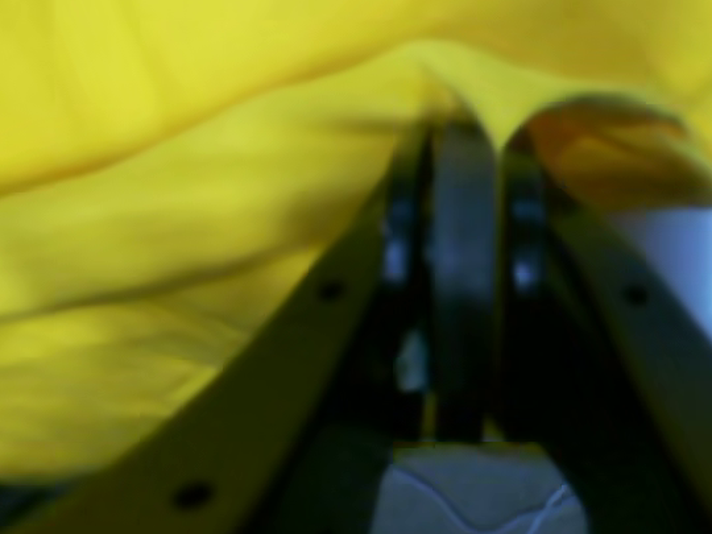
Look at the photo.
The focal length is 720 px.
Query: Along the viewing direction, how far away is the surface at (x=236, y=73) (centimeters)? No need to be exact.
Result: approx. 15 cm
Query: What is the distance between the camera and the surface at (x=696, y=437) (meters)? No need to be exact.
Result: approx. 0.06 m
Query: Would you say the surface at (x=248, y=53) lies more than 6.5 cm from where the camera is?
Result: yes
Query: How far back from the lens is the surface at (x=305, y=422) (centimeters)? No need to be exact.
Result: approx. 7 cm
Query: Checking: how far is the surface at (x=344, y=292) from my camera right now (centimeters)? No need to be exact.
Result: approx. 9 cm
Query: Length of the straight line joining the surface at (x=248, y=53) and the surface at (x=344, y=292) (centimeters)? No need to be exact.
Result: approx. 8 cm
